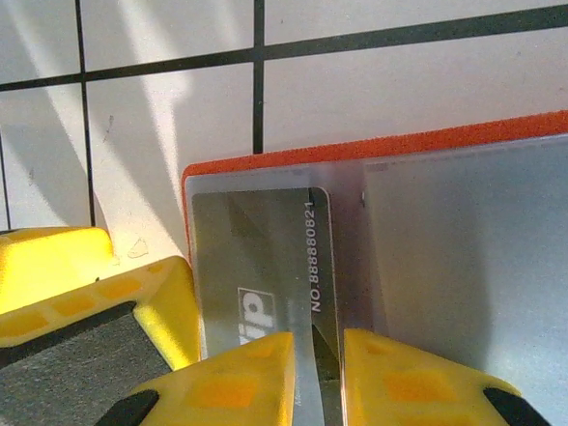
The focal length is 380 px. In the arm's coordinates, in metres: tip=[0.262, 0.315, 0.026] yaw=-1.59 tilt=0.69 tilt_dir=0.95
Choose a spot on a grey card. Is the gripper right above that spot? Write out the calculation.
Grey card: pixel (256, 254)
Going straight down, the gripper lands at: (331, 340)
Error right in the image ≈ -0.023 m
Error up in the image ≈ 0.021 m
Image right, in the arm's axes = (cos(yaw), sin(yaw)) = (cos(-1.59), sin(-1.59)) = (-0.019, -1.000)
Image up, in the arm's axes = (-sin(yaw), cos(yaw)) = (1.000, -0.019)
Move = error right × image right + error up × image up = -0.023 × (-0.019, -1.000) + 0.021 × (1.000, -0.019) = (0.021, 0.023) m
Goal = tip + move = (0.262, 0.315) + (0.021, 0.023) = (0.283, 0.338) m
Length of the move = √(0.021² + 0.023²) = 0.031 m
Lined up (within 0.02 m)? 0.031 ≥ 0.02, so no
